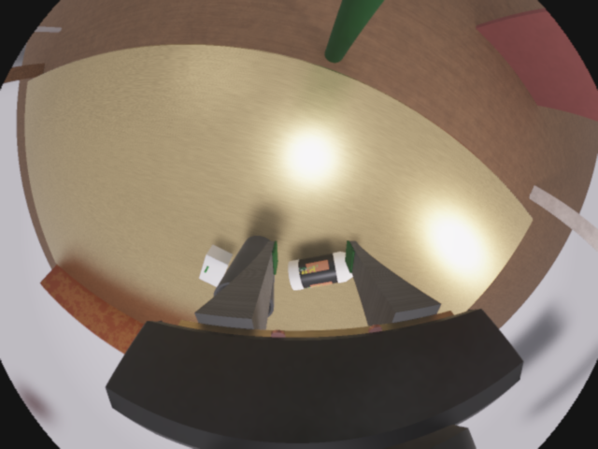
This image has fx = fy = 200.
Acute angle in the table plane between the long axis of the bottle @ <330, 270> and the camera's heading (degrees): 73
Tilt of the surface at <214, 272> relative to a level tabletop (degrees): 0
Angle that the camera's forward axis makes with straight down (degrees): 29
